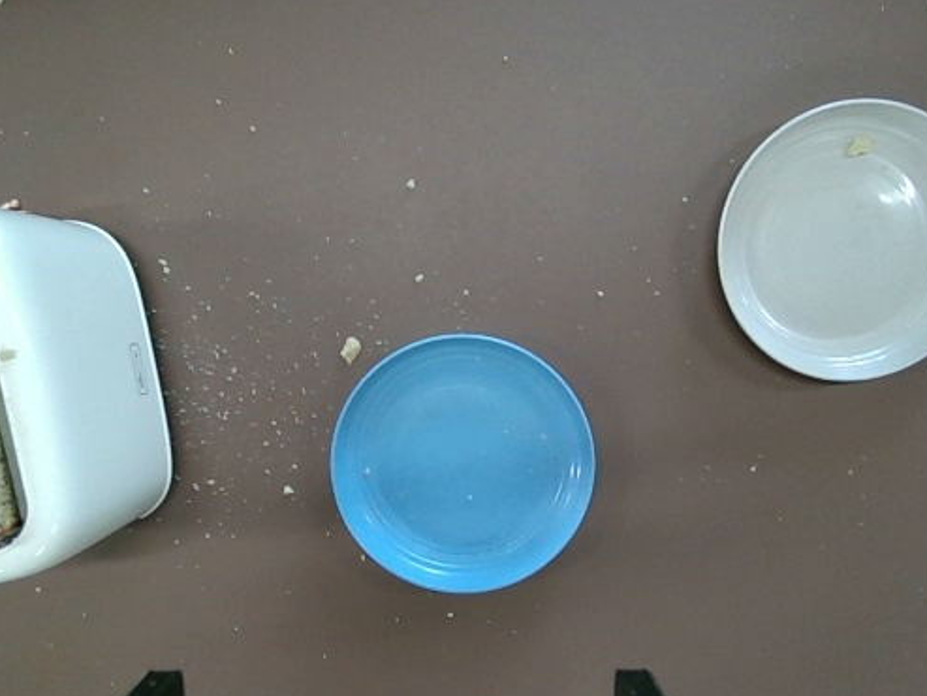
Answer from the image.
Prompt: Which direction, right or left, gets the blue plate at [463, 461] over to the white toaster?
Response: Left

Prompt: If the gripper were moved 1 metre forward, would its fingertips stop short of the blue plate at [463, 461]? Yes or no?
Response: No

Prompt: Should the gripper go up or down in the frame to approach the white toaster?
Response: Up

